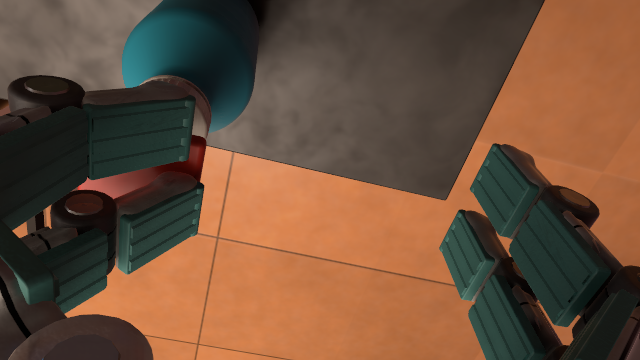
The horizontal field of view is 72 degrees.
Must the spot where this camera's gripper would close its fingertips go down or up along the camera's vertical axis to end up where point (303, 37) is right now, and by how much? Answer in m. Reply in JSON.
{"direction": "up", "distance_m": 0.094}

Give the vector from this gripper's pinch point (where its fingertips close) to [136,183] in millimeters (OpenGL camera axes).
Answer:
(-53, -5, 13)

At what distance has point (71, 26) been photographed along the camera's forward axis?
29.6cm

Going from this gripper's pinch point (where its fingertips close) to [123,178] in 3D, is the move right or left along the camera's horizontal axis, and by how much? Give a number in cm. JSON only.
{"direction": "left", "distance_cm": 5.7}

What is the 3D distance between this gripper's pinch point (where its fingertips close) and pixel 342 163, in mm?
202

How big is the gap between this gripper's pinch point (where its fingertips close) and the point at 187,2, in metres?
0.119

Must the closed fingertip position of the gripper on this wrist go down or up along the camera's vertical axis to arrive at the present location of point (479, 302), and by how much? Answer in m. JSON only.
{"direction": "down", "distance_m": 0.042}

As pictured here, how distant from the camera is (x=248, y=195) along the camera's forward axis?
137.5cm

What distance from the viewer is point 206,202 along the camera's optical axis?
54.67 inches

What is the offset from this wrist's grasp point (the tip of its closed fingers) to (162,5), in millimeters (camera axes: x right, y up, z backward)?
(-74, 81, -65)

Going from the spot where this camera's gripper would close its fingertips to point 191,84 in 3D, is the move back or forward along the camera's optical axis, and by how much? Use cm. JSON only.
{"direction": "forward", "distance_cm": 2.4}

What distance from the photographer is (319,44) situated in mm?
302

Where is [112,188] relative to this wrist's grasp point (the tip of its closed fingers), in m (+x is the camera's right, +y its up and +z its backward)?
(-0.061, -0.007, 0.013)

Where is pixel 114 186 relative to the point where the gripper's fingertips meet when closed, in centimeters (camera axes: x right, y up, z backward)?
(-6.0, -0.6, 1.3)

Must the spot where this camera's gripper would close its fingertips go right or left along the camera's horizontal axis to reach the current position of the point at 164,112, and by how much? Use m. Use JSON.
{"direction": "left", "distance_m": 0.036}

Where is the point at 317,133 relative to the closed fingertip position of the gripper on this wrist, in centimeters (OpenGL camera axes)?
(0.1, 3.2, -18.8)

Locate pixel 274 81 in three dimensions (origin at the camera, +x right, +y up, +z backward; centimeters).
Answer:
(-3.3, 7.1, -31.5)

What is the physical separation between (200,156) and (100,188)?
0.109 feet
